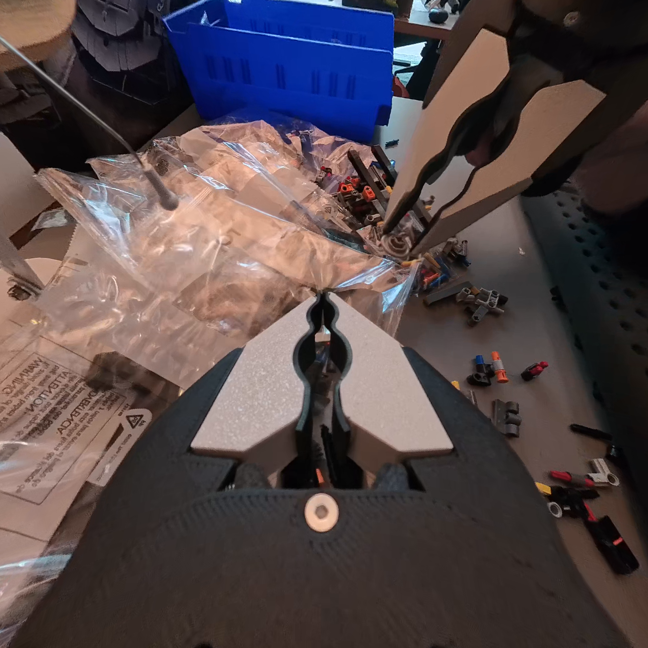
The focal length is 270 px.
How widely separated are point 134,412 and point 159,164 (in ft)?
0.799

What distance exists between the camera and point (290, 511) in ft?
0.162

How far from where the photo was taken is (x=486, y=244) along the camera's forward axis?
0.303 m

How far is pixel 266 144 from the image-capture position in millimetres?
282

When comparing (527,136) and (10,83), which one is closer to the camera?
(527,136)

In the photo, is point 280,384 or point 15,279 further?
point 15,279

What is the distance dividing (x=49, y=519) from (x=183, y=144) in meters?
0.340

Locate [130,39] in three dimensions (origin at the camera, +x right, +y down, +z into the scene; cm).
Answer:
(-22.6, -33.4, 31.9)

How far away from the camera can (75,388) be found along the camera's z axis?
179mm

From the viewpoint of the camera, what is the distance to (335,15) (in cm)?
43.5

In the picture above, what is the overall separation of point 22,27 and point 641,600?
401 mm

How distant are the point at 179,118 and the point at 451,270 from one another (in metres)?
0.444

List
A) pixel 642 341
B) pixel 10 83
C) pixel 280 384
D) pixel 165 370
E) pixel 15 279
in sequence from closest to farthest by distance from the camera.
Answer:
pixel 280 384 < pixel 165 370 < pixel 15 279 < pixel 642 341 < pixel 10 83

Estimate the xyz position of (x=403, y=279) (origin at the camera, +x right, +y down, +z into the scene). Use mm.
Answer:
(62, -35, 211)

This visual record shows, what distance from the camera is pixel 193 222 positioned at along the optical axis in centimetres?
23.5

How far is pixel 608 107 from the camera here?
0.395ft

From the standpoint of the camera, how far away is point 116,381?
0.590 ft
